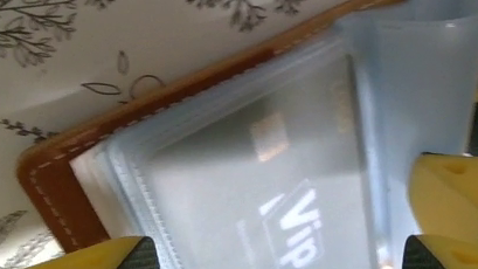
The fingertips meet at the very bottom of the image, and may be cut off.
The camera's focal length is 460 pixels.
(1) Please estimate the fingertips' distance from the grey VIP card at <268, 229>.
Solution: 0.025 m
